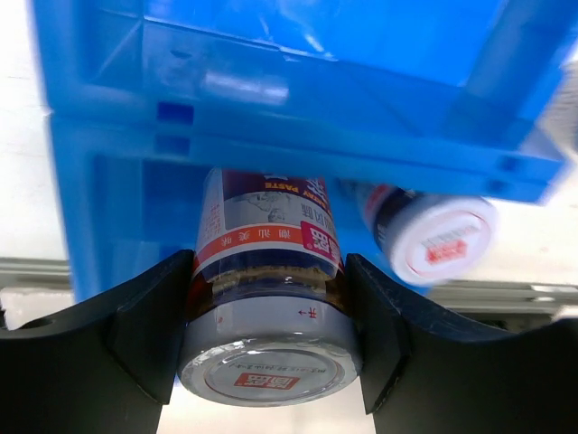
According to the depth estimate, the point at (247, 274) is 11cm from the camera.
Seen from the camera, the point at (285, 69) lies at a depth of 17cm.
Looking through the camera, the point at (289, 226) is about 12cm away.
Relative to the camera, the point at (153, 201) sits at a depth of 25cm.
